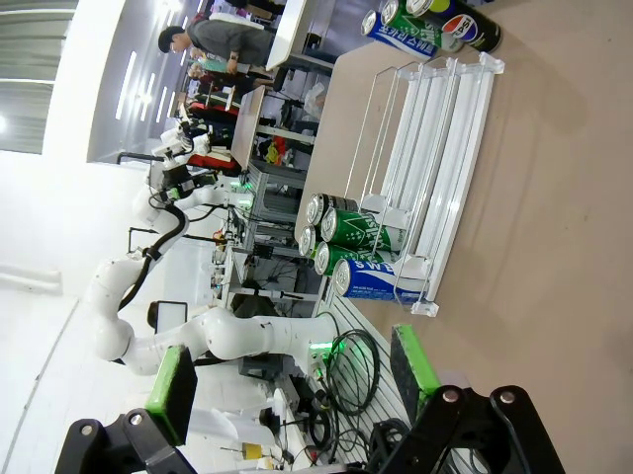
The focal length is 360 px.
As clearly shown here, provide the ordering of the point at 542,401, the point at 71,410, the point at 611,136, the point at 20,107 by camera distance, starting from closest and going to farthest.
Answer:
the point at 611,136 → the point at 542,401 → the point at 71,410 → the point at 20,107

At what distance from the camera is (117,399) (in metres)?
2.65

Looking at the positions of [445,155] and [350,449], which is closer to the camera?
[445,155]

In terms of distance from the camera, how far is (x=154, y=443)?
0.08 m

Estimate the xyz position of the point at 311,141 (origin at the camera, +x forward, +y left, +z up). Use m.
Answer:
(2.455, 0.041, 0.724)

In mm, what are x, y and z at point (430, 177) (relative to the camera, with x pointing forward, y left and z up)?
(537, -178, 106)

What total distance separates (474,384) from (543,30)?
47.1cm

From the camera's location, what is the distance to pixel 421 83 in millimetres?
585

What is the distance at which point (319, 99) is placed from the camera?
2.29m

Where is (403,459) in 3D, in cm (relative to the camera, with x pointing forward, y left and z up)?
(7.4, -2.1, -5.2)

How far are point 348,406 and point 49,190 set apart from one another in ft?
13.51

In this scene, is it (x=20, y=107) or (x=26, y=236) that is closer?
(x=20, y=107)

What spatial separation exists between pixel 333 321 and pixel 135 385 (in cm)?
274.9

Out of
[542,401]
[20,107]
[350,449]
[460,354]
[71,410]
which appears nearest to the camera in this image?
[542,401]

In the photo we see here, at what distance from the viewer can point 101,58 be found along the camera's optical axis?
310.0 cm

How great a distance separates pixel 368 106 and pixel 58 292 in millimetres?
4486

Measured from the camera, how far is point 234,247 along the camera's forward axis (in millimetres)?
2910

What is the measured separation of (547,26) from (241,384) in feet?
12.49

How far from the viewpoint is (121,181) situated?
3683mm

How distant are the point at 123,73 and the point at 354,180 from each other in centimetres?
439.2

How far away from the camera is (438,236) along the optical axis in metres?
0.51

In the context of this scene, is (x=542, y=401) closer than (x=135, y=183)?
Yes

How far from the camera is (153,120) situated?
554.7cm
